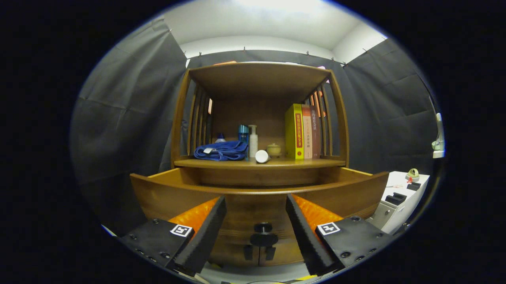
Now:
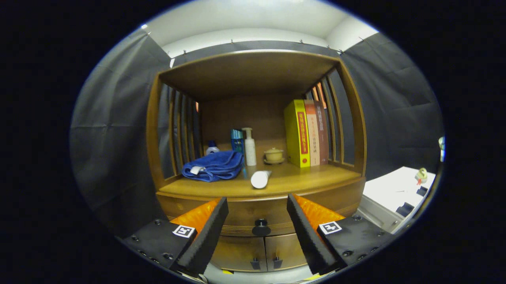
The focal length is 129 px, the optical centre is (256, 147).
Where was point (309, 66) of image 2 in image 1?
[307, 76]
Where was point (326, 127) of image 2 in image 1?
[319, 127]
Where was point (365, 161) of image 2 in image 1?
[348, 153]
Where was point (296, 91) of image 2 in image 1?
[297, 97]
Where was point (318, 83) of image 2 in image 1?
[315, 91]
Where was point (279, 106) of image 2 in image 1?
[281, 109]
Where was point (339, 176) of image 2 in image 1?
[326, 162]
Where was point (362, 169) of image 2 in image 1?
[346, 158]
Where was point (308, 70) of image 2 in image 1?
[307, 79]
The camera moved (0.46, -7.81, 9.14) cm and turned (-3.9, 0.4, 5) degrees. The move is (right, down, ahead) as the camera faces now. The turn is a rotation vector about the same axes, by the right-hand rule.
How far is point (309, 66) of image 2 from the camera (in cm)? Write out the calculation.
Same point in image 1: (307, 76)
Lens distortion: too large to triangulate
Depth by eye ≈ 30.7 cm
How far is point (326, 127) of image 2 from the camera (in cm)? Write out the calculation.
Same point in image 1: (319, 127)
Lens distortion: too large to triangulate
Depth by eye ≈ 43.1 cm
